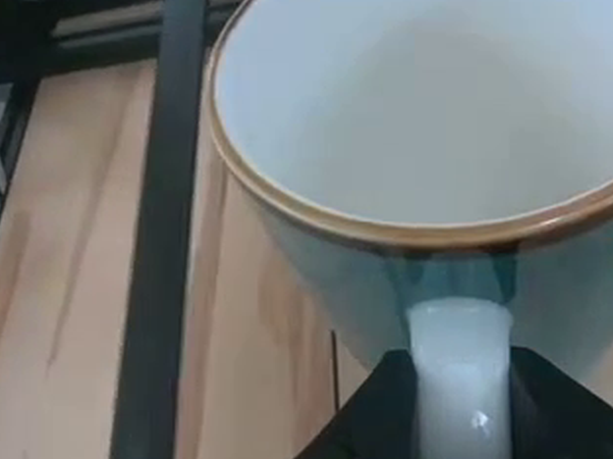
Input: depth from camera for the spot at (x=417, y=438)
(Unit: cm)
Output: Somewhere near 8.6 centimetres.
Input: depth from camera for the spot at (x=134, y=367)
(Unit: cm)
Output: Somewhere near 10.7 centimetres.
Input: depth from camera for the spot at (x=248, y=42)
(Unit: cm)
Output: Somewhere near 12.9 centimetres.
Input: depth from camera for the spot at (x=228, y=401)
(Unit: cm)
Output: Somewhere near 29.5 centimetres.
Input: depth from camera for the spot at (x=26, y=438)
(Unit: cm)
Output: Somewhere near 31.7 centimetres.
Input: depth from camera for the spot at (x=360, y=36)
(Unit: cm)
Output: Somewhere near 14.5 centimetres.
